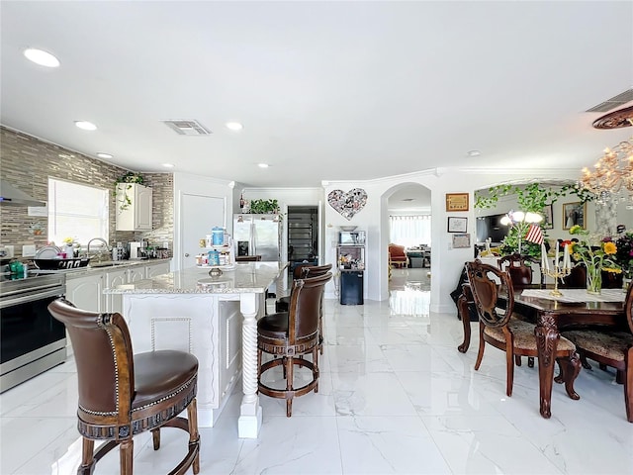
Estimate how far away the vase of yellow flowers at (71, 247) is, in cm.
362.3
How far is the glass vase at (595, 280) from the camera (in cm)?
276.6
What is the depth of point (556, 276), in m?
2.648
